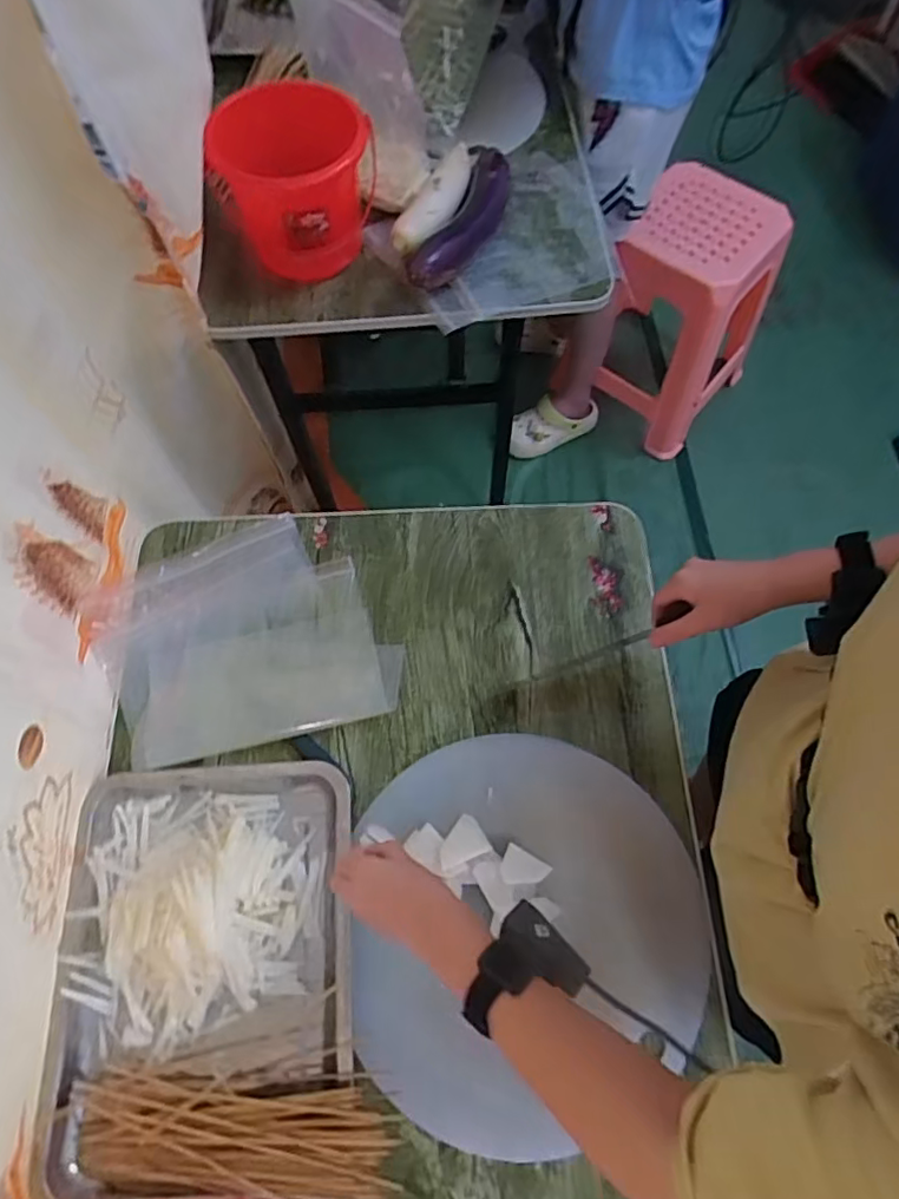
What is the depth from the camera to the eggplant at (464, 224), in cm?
94.9
